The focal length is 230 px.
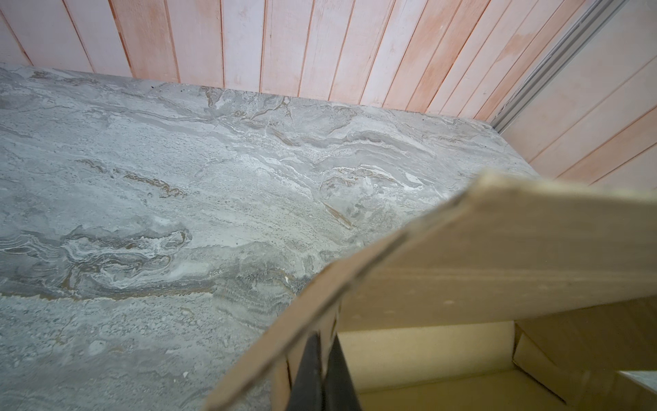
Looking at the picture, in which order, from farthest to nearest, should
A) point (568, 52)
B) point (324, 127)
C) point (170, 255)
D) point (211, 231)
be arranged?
point (568, 52) > point (324, 127) > point (211, 231) > point (170, 255)

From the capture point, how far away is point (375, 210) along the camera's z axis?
350mm

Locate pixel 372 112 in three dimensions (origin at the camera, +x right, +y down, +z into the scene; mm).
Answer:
(116, -211, 522)

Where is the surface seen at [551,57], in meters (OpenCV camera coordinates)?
(0.577, -0.363, 0.579)

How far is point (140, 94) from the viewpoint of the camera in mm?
354

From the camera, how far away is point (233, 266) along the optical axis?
0.804 ft

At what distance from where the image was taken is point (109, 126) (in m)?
0.30

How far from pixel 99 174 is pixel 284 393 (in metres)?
0.30

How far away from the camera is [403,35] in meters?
0.45

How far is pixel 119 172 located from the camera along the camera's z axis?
0.27 m

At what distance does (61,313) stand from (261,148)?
0.881ft

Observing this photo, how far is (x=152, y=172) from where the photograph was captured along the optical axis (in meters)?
0.28

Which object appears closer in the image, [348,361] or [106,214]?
[348,361]

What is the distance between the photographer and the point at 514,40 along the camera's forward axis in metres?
0.53

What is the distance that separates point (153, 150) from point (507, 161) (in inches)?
29.04

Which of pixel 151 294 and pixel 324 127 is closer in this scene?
pixel 151 294

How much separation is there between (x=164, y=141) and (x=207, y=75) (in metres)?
0.16
